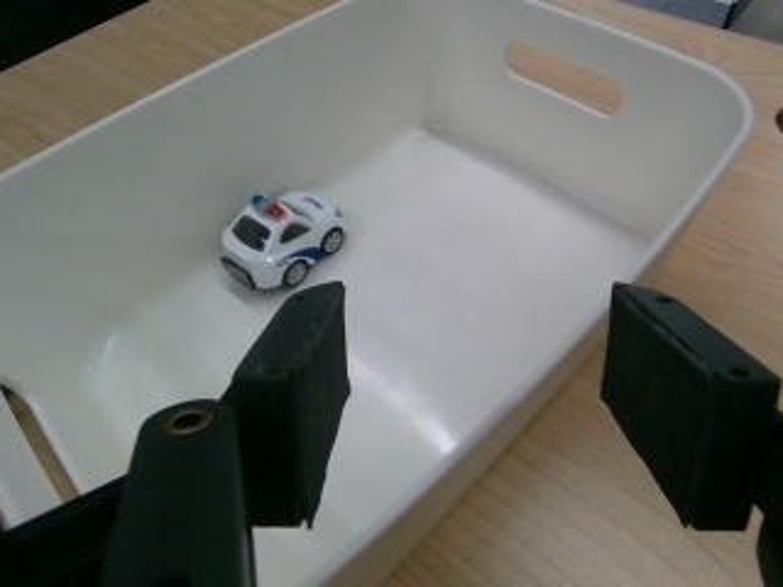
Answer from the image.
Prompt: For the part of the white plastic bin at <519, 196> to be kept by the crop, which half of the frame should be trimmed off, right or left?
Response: left

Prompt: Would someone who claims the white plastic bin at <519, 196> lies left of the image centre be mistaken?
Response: yes

